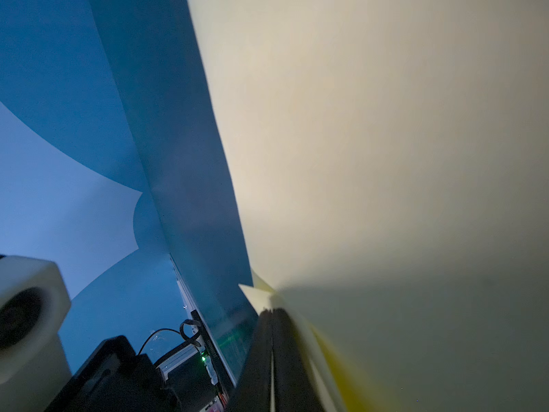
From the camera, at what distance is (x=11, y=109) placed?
14.49 inches

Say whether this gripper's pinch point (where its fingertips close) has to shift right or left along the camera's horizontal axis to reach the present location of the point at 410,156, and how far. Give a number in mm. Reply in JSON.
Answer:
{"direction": "right", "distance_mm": 24}

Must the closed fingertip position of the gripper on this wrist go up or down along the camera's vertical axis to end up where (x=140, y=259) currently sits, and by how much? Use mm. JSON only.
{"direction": "down", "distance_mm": 71}

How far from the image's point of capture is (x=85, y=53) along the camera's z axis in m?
0.39

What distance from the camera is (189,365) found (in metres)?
0.34

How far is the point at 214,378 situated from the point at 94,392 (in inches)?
10.97

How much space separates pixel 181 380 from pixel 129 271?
311 millimetres

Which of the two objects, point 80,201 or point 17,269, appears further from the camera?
point 80,201

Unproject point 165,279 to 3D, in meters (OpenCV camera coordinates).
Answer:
(-0.278, 0.175, 0.595)

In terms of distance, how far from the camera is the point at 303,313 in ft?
0.27

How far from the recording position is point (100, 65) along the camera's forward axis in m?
0.40

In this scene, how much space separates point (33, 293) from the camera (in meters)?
0.09

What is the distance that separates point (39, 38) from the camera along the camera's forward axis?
0.35 metres

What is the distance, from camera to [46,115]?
1.273 feet

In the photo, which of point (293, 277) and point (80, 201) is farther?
point (80, 201)

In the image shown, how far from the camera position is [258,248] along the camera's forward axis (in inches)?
3.60

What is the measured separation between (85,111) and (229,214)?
479mm

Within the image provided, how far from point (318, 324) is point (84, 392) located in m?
0.12

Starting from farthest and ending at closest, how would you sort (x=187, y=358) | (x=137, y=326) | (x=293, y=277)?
1. (x=137, y=326)
2. (x=187, y=358)
3. (x=293, y=277)

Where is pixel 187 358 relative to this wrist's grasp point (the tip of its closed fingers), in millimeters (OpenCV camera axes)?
(-126, 164, 253)

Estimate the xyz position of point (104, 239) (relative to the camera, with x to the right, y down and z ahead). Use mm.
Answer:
(-364, 66, 490)

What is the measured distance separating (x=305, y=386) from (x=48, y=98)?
0.56 meters

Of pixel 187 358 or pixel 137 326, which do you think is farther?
pixel 137 326

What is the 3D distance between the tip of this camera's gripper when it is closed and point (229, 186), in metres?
0.06

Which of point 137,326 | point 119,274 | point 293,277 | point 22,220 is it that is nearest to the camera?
point 293,277

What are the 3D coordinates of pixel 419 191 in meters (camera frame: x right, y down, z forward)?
(0.024, -0.002, 0.038)
